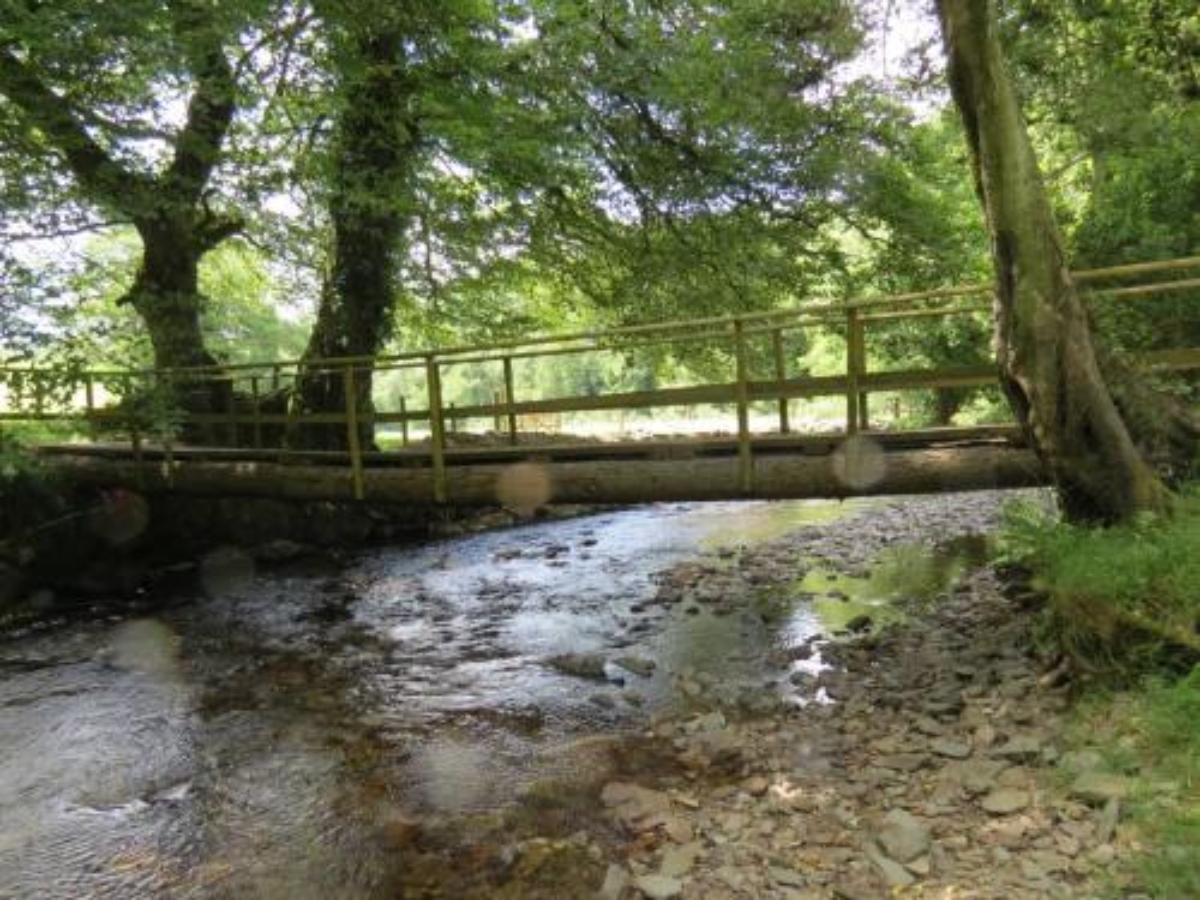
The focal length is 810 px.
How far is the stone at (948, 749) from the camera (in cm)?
455.5
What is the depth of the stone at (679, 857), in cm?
385.0
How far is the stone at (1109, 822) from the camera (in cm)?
345.4
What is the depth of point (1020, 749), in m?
4.273
